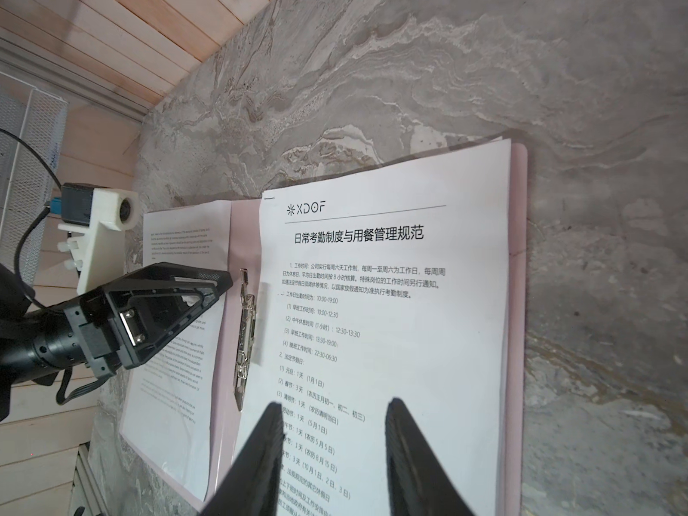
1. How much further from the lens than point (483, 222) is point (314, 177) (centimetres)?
Around 9.8cm
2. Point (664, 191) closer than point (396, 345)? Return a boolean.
True
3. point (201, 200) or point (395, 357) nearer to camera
Point (395, 357)
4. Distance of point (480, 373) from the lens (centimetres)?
Around 15.6cm
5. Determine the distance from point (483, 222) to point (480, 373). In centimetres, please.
Around 7.5cm
